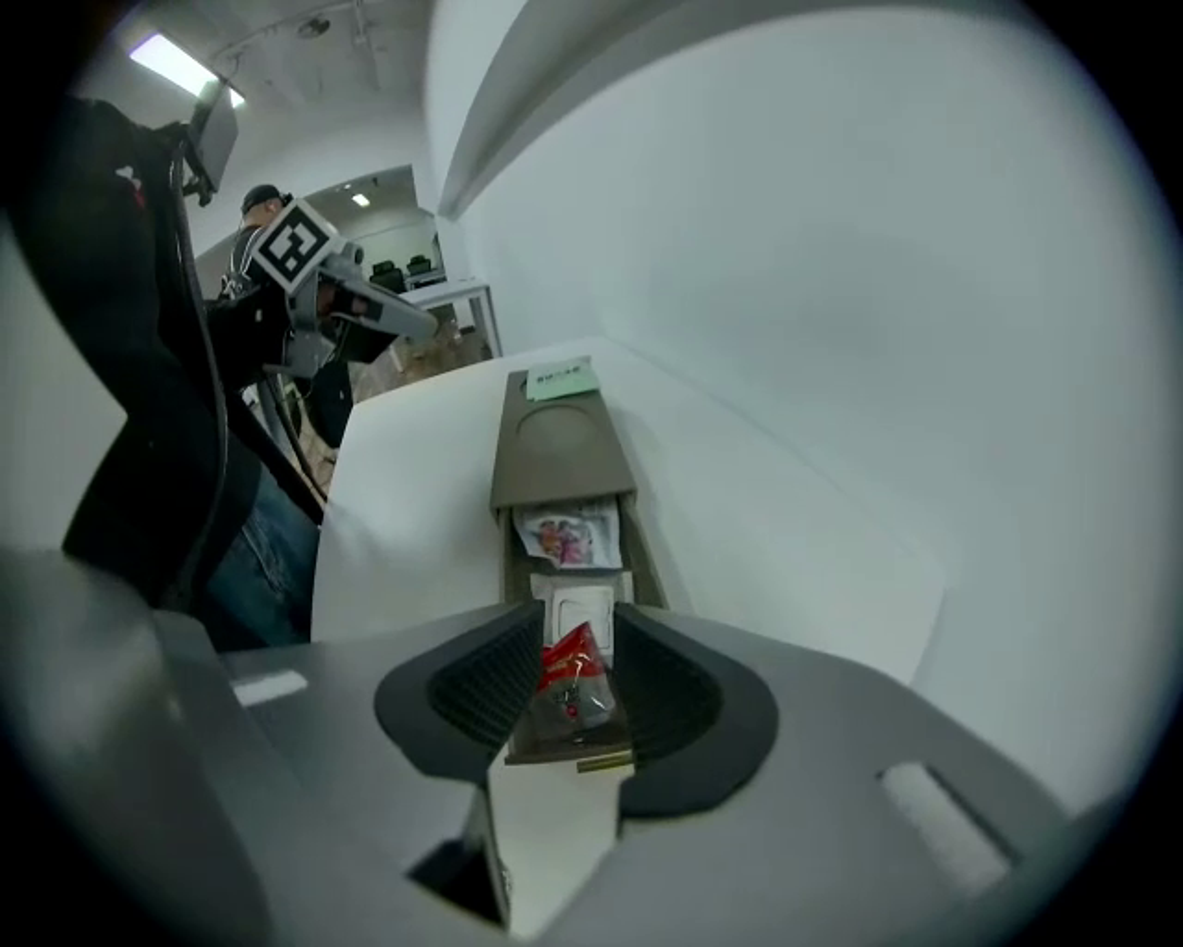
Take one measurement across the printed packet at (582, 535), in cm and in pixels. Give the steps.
Real size ≈ 8.3 cm
Edges: (520, 539), (620, 534)
Apparent size = √((620 − 520)² + (539 − 534)²) = 100 px
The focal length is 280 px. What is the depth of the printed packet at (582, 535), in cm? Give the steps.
Depth = focal length × real size ÷ apparent size = 280 × 8.3 ÷ 100 = 23.2 cm
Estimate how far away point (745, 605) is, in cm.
20.6
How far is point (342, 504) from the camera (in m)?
0.30
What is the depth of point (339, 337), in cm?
21.2
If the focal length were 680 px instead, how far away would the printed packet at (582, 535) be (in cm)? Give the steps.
Depth = focal length × real size ÷ apparent size = 680 × 8.3 ÷ 100 = 56.4 cm
